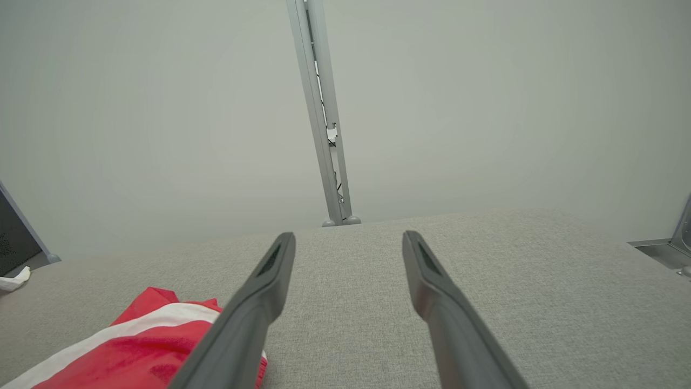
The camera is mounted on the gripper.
**Work out how far the point at 414,149 is from the camera's viewpoint.
[A] 5672 millimetres
[B] 1381 millimetres
[C] 2799 millimetres
[D] 681 millimetres**
[D]

**Check whether the point at 445,72 lies at a greater depth than the point at 120,214.
[A] No
[B] Yes**
[A]

**Which is more close to camera, the point at 580,123 or the point at 560,274?
[A] the point at 560,274
[B] the point at 580,123**
[A]

**the depth at the point at 331,200?
[A] 1849 millimetres
[B] 748 millimetres
[C] 1176 millimetres
[D] 2907 millimetres**
[B]

**Give the depth of the point at 427,187 relative to the camera.
[A] 1497 millimetres
[B] 721 millimetres**
[B]

